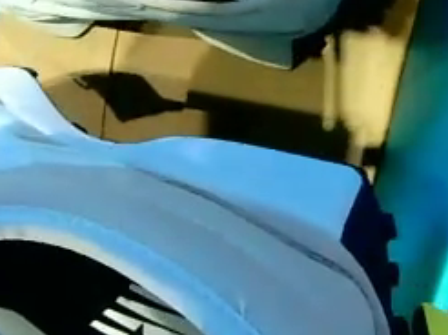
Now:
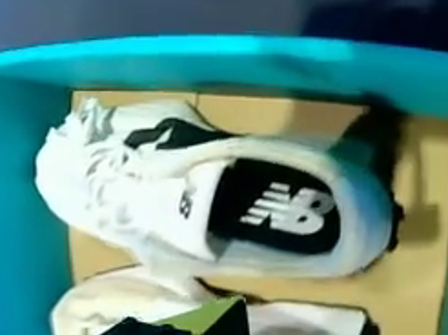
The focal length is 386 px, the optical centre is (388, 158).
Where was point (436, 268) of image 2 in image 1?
[383, 91]
